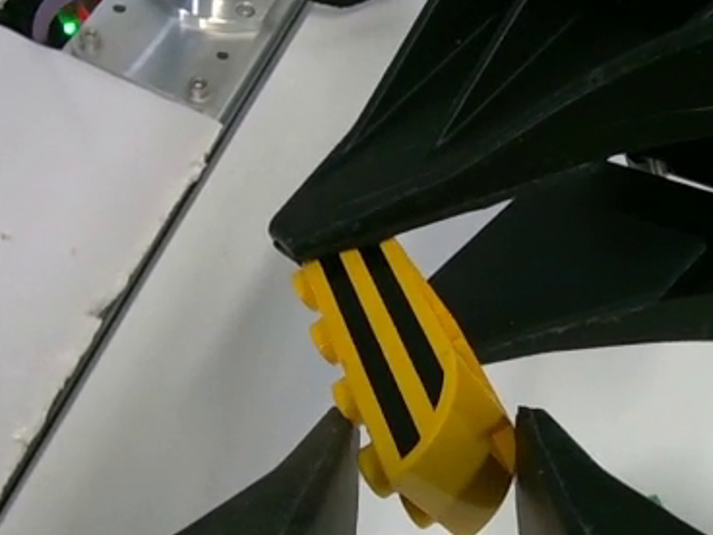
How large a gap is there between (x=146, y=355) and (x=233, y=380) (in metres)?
0.040

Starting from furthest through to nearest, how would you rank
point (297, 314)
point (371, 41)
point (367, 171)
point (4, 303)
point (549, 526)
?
point (371, 41), point (297, 314), point (4, 303), point (367, 171), point (549, 526)

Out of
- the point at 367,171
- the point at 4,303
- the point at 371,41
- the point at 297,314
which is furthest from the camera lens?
the point at 371,41

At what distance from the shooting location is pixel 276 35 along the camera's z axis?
46.1cm

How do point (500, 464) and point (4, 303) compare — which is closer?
point (500, 464)

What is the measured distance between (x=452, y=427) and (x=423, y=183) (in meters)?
0.044

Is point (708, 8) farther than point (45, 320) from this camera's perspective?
No

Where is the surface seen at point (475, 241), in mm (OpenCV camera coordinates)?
(29, -6, 183)

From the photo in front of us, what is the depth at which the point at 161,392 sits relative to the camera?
35.3 cm

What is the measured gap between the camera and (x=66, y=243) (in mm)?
373

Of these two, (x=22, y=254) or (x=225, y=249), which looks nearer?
(x=22, y=254)

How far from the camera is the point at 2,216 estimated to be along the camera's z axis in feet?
1.224

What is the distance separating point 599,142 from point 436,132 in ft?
0.106

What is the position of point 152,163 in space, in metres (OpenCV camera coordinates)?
(-0.102, -0.051, 0.403)

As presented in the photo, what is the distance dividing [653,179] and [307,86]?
31.3cm

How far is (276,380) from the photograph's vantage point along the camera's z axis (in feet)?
1.200

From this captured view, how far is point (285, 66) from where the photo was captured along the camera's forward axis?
0.458 m

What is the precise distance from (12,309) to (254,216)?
0.396ft

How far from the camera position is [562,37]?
143 mm

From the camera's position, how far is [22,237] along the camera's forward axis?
370mm

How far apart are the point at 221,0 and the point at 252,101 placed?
0.193 ft

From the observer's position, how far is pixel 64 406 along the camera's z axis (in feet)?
1.123

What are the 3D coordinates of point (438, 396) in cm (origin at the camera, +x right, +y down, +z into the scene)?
(1.4, 2.2, 12.7)
